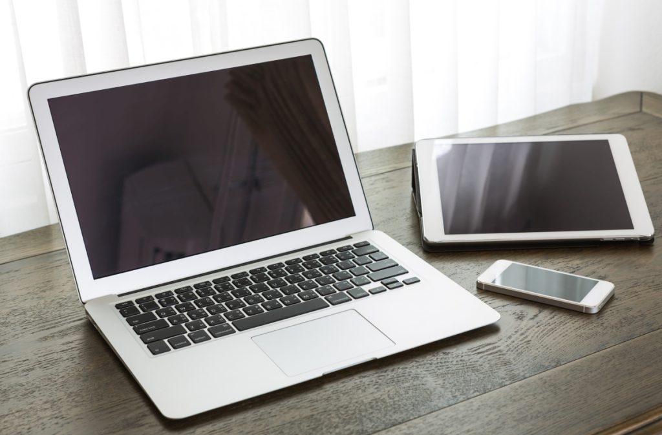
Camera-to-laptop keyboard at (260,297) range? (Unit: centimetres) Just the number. 101.8
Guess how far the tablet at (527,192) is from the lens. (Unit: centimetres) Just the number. 114.9
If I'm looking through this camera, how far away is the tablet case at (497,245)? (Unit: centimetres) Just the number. 111.3
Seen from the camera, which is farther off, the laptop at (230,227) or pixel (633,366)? laptop at (230,227)
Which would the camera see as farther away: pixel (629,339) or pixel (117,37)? pixel (117,37)
